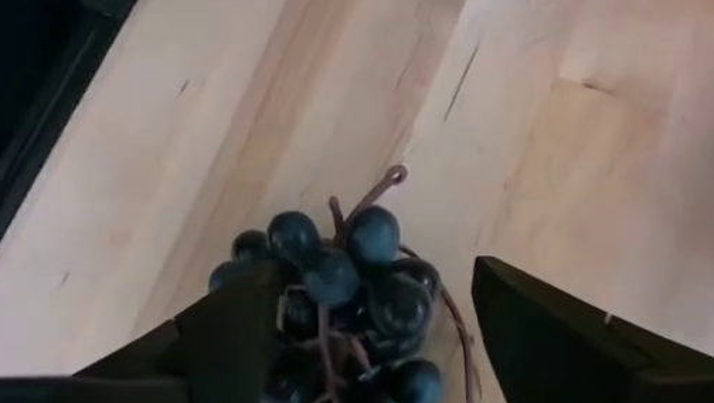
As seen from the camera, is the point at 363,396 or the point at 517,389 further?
the point at 363,396

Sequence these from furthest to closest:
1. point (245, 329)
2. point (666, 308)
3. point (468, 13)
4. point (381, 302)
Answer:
1. point (468, 13)
2. point (666, 308)
3. point (381, 302)
4. point (245, 329)

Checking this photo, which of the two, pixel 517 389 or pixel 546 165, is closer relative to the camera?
pixel 517 389

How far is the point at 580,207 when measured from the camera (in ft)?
0.576

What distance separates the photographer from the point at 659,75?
0.608ft

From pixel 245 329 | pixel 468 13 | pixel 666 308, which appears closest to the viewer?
pixel 245 329

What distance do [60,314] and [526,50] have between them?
21.7 centimetres

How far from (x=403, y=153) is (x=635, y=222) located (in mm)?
90

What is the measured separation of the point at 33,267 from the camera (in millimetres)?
184

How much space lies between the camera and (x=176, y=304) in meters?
0.177

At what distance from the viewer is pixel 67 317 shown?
178mm

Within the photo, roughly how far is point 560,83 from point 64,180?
0.210m

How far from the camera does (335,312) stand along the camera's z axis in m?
0.144

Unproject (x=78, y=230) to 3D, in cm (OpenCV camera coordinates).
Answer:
(-11.6, 1.2, 18.6)

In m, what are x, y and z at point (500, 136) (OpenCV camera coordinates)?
(0.057, -0.025, 0.184)

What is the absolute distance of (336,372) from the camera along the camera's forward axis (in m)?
0.143

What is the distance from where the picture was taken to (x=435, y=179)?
182 millimetres

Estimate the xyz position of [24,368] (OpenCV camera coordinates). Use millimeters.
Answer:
(-131, 66, 175)

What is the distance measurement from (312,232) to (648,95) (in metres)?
0.143

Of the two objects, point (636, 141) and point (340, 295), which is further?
point (636, 141)

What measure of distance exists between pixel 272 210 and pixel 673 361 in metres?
0.144

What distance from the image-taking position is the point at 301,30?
20.1cm

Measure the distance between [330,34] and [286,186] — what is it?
0.069m
